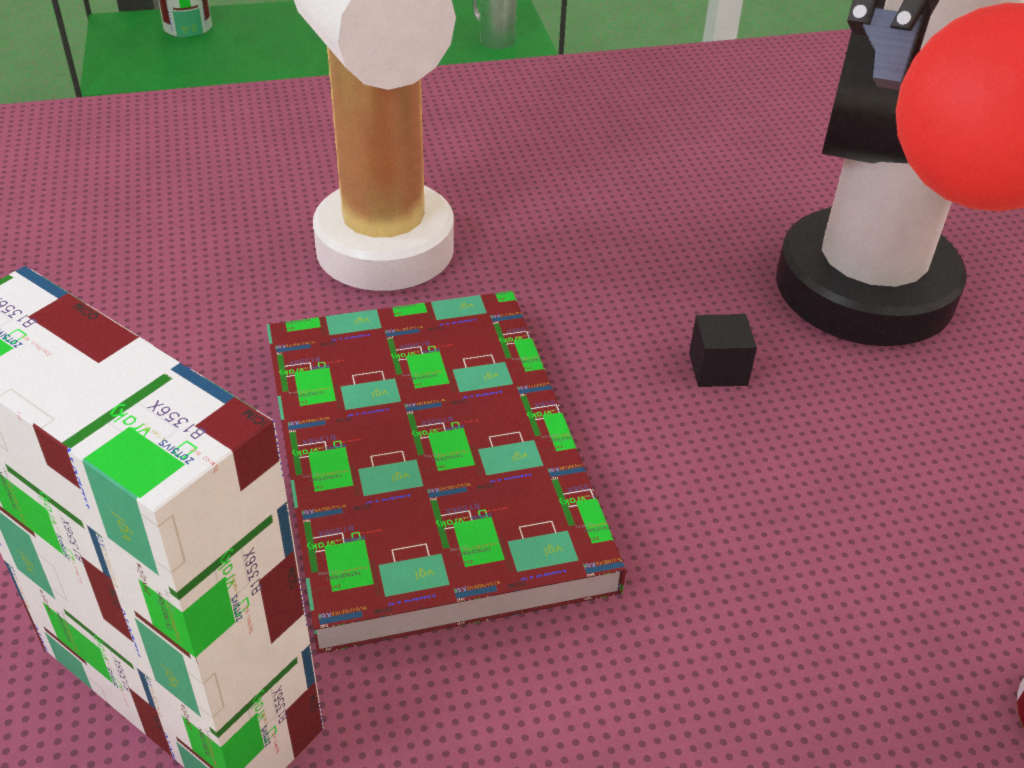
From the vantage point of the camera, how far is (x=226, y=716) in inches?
19.30

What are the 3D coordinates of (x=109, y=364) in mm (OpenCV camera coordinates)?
(-156, -8, 443)

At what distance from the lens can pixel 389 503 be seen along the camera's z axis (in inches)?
25.78

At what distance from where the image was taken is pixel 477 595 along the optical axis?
2.001 feet

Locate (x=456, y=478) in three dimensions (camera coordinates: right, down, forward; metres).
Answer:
(-0.032, 0.055, 0.670)

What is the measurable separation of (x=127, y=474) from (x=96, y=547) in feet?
0.22

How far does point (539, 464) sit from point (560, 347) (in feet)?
0.44

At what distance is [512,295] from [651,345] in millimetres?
103

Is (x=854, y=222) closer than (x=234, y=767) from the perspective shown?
No

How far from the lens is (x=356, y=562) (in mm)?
623

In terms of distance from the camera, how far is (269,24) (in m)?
2.15

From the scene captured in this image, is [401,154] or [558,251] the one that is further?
[558,251]

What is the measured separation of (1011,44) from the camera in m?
0.35

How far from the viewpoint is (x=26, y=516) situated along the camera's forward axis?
488 millimetres

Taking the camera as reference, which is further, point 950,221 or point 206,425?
point 950,221

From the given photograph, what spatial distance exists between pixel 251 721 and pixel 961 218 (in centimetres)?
68.9

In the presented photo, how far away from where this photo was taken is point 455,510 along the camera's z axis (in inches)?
25.68
